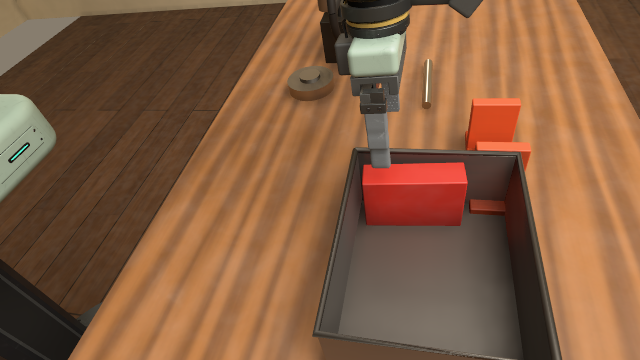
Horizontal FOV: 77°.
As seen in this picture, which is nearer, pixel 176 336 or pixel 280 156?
pixel 176 336

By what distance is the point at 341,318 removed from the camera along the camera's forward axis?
450mm

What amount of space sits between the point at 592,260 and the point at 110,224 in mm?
1745

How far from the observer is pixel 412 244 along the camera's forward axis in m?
0.504

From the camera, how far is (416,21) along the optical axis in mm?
927

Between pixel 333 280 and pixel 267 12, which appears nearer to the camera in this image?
pixel 333 280

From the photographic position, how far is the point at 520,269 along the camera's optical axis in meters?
0.420

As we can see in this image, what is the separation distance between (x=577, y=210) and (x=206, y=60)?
2.540 m

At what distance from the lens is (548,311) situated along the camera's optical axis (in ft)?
1.093

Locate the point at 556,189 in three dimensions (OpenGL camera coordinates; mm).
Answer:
(313, -13, -535)

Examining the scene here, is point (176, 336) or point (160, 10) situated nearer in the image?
point (176, 336)

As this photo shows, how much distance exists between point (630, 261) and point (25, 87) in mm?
3394

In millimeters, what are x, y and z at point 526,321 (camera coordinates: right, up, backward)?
(199, -136, -388)

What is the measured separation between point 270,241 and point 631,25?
102.35 inches

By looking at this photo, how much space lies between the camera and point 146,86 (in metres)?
2.528

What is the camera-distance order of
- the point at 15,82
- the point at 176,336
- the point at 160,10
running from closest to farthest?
the point at 176,336 → the point at 15,82 → the point at 160,10

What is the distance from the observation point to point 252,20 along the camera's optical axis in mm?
3003

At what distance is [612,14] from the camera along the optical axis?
91.18 inches

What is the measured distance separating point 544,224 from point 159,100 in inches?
90.90

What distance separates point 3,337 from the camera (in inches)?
32.98

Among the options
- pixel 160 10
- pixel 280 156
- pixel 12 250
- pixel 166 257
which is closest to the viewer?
pixel 166 257

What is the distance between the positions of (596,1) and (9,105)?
2984mm

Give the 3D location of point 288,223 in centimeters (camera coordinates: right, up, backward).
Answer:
(-4.4, -6.0, -56.1)
